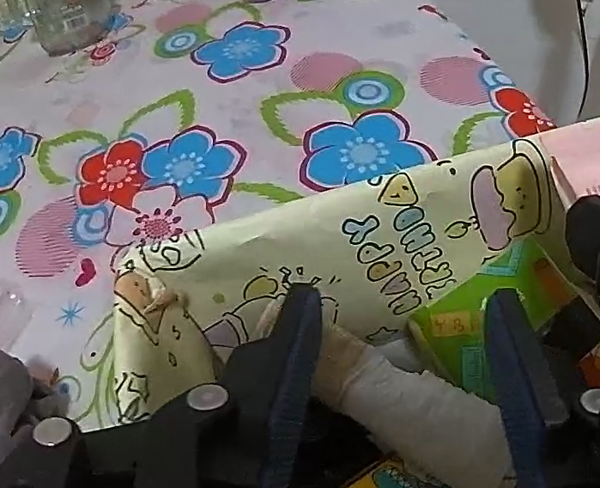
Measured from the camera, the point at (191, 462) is 70 millimeters away.
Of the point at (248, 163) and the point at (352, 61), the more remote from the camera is the point at (352, 61).
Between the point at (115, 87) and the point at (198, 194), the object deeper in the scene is the point at (115, 87).
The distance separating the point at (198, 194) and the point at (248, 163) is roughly 37 millimeters.
